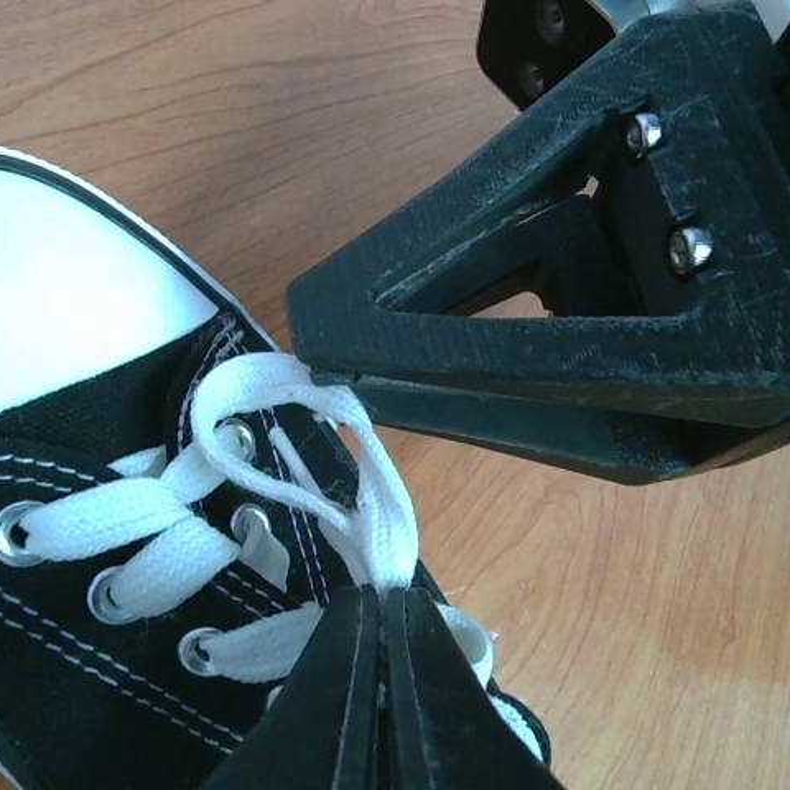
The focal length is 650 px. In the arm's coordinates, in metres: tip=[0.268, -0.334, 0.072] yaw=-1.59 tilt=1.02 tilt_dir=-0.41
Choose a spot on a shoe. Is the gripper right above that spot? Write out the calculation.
Shoe: at (119, 511)
Where the gripper would land: (383, 630)
Offset right in the image: about -0.037 m
Offset up in the image: about 0.016 m
Image right, in the arm's axes = (cos(yaw), sin(yaw)) = (cos(-1.59), sin(-1.59)) = (-0.019, -1.000)
Image up, in the arm's axes = (-sin(yaw), cos(yaw)) = (1.000, -0.019)
Move = offset right * image right + offset up * image up = -0.037 * (-0.019, -1.000) + 0.016 * (1.000, -0.019) = (0.017, 0.037) m
Goal = tip + move = (0.268, -0.334) + (0.017, 0.037) = (0.285, -0.297) m
Length of the move = sqrt(0.017^2 + 0.037^2) = 0.041 m
Lined up (within 0.02 m)? 0.041 >= 0.02, so no
